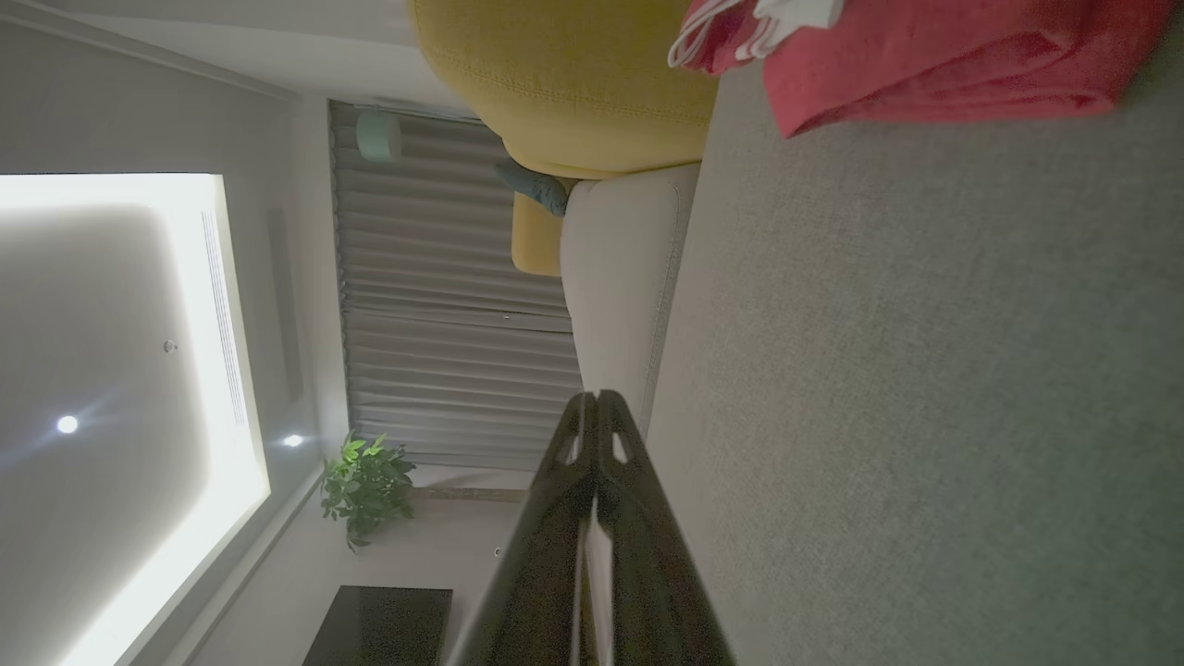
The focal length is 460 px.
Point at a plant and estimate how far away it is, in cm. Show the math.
Pixel: (365, 482)
Endpoints: (322, 512), (403, 460)
Size in the image = √((403 - 322)² + (512 - 460)²) = 96 px
Real size ≈ 70.6 cm
Depth = focal length × real size / size in the image = 460 × 70.6 / 96 = 338.3 cm
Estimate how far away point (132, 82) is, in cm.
193.0
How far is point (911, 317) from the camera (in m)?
0.148
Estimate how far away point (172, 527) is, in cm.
264.1
